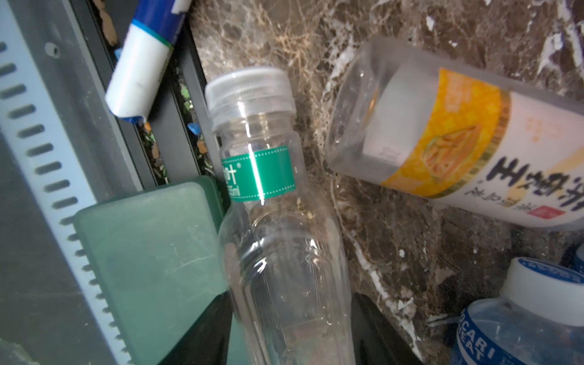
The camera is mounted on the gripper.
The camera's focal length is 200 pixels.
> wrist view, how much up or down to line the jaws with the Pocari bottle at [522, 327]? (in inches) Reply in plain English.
I'd say 1.1in down.
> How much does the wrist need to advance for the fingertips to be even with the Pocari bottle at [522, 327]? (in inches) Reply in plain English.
Roughly 0.2in.
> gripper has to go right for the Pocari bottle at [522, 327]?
Yes.
